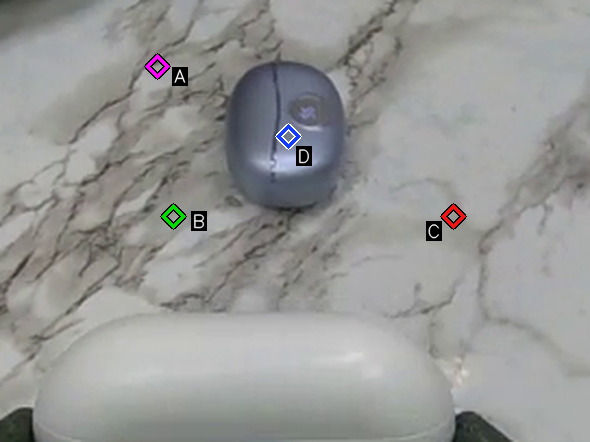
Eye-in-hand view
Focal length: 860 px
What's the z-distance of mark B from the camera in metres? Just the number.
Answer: 0.337
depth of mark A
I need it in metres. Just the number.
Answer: 0.381
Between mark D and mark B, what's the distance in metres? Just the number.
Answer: 0.055
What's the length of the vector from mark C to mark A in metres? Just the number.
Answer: 0.144
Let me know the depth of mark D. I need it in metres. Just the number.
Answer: 0.330
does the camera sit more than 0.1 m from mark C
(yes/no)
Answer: yes
